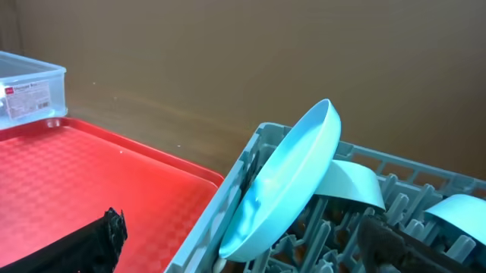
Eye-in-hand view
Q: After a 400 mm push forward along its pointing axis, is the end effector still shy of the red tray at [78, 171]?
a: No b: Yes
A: a
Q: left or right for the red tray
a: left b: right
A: a
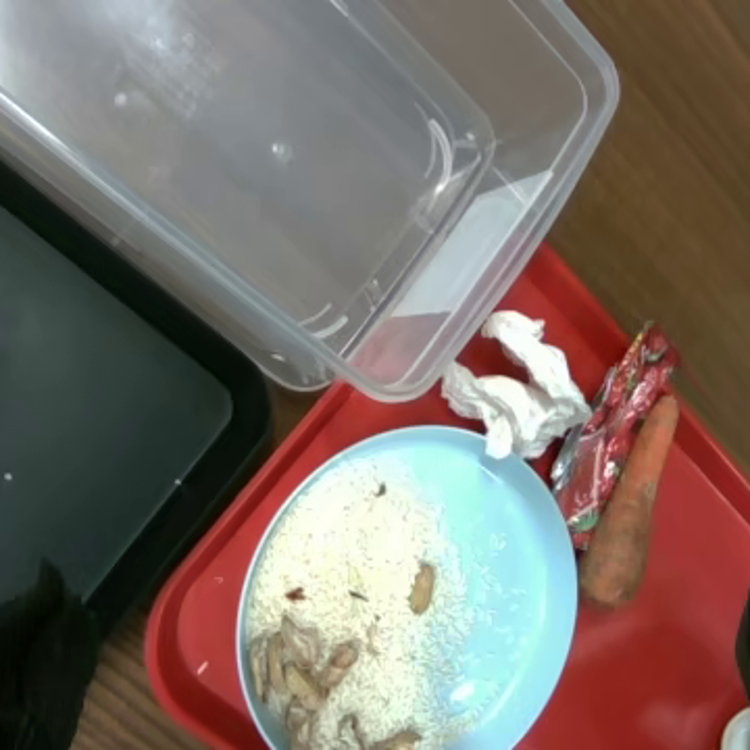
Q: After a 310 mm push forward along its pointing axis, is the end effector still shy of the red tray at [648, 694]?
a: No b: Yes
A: a
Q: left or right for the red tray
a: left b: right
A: b
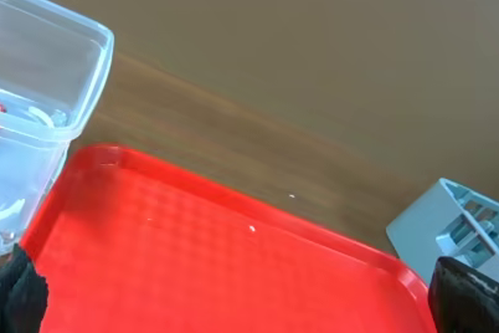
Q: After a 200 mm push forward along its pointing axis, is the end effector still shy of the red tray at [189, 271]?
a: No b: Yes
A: a
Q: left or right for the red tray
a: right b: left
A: b
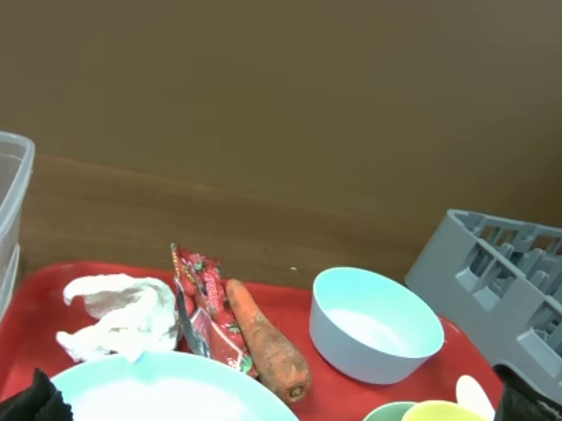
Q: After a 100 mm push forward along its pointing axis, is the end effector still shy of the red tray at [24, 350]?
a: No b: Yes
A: b
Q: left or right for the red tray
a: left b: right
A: a
